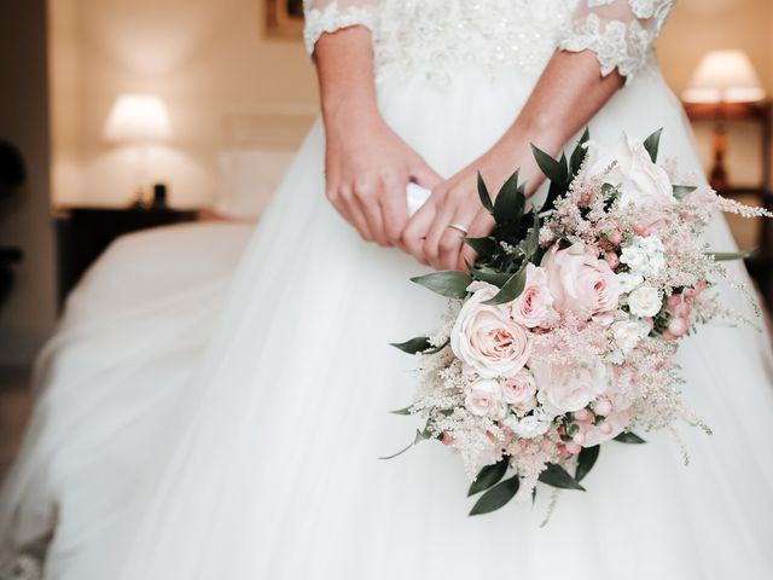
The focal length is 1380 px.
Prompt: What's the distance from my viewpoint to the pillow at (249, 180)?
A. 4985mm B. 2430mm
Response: A.

